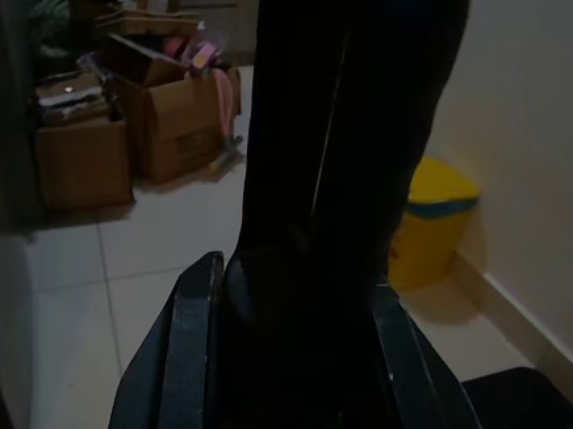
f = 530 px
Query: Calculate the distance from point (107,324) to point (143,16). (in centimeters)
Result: 87.8 centimetres.
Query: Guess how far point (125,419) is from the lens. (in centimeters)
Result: 6.6 centimetres.
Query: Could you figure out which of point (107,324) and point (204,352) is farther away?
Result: Point (107,324).
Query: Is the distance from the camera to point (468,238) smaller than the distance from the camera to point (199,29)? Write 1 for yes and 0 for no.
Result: 1
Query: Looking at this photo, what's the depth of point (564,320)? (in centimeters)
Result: 102.8 centimetres.
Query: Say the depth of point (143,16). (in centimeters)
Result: 144.2 centimetres.
